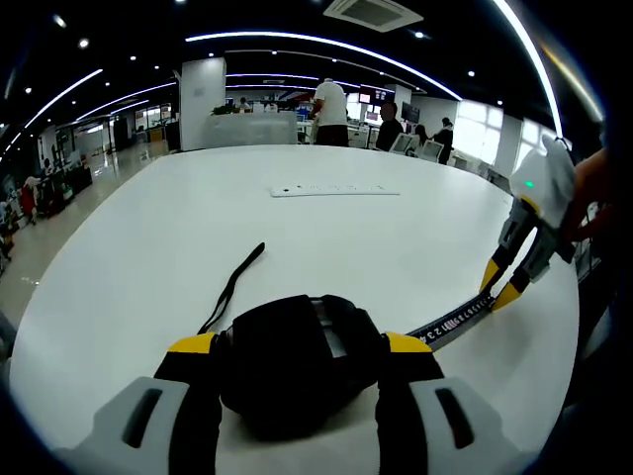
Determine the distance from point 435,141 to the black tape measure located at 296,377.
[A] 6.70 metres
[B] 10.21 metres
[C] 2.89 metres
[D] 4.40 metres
D
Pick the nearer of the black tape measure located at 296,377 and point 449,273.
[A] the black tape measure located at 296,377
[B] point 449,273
A
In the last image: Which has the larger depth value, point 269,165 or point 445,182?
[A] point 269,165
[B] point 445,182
B
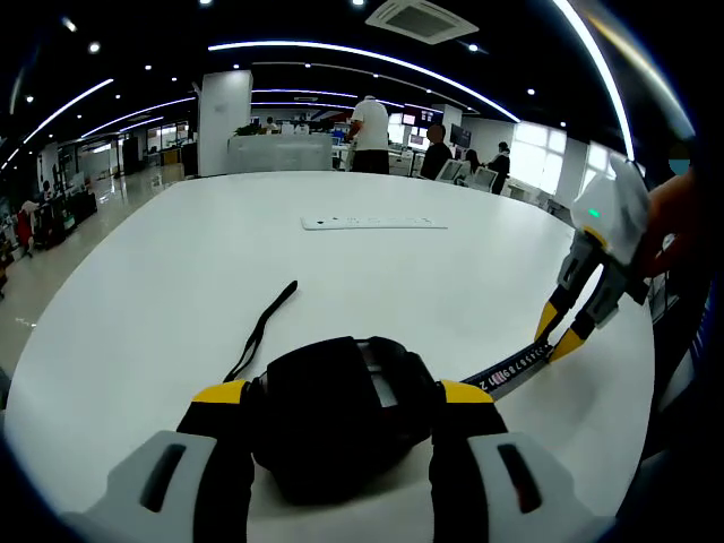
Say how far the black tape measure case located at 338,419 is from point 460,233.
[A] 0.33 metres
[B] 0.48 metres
B
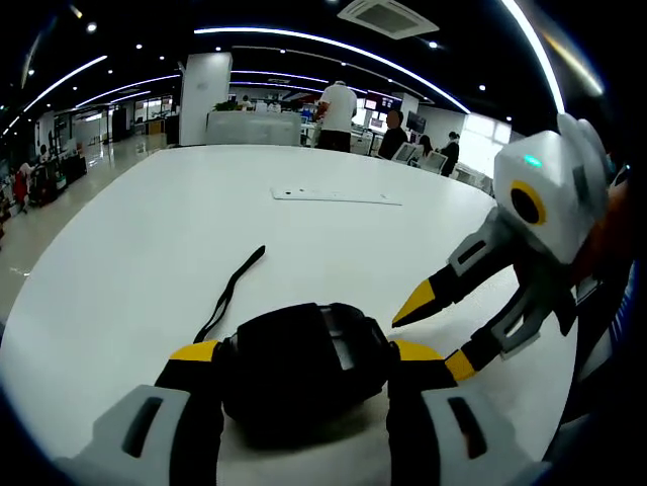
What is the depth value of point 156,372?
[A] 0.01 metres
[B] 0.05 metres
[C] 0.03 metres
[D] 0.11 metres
D
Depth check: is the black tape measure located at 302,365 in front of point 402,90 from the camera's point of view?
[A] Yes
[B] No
A
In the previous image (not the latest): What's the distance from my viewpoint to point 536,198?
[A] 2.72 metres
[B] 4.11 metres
B
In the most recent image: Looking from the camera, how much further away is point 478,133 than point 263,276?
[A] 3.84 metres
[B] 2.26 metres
A
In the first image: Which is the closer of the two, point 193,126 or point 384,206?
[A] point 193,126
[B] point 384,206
B
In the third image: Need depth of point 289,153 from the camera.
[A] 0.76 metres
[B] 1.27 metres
A
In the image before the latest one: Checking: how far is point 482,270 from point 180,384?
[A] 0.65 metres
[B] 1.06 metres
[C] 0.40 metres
C
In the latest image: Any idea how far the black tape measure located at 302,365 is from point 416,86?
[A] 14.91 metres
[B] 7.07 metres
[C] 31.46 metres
B
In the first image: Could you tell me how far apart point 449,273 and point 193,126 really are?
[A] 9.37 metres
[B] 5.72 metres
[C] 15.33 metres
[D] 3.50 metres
B
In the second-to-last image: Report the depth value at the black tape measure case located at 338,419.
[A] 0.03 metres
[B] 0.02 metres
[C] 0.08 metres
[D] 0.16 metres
C
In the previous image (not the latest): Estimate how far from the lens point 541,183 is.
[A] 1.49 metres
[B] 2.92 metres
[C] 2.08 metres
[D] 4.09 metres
D
